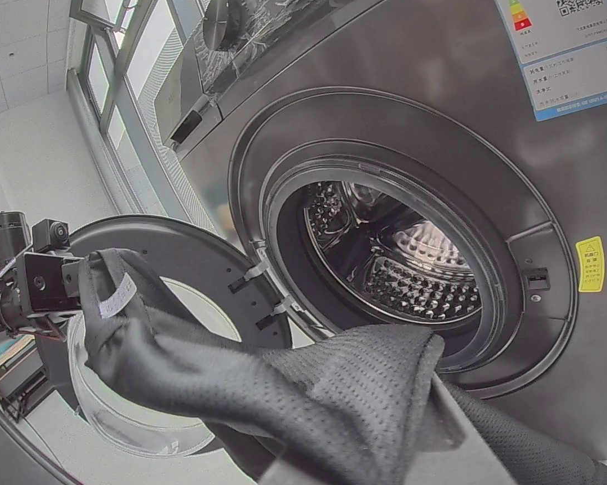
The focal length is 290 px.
From where the picture was taken, the point at <182, 229> is about 0.446 m away.
The depth of the point at <147, 81> is 2.085 m.
When the point at <571, 84> and the point at <412, 177> are compared by camera distance, the farther is the point at <412, 177>.
The distance separating the point at <147, 81> and the point at <182, 229> is roughly 2.358 m.
Measured from the camera, the point at <576, 324> is 0.183 m away.
Seen from the camera, the point at <305, 75> lies at a depth of 0.225 m.
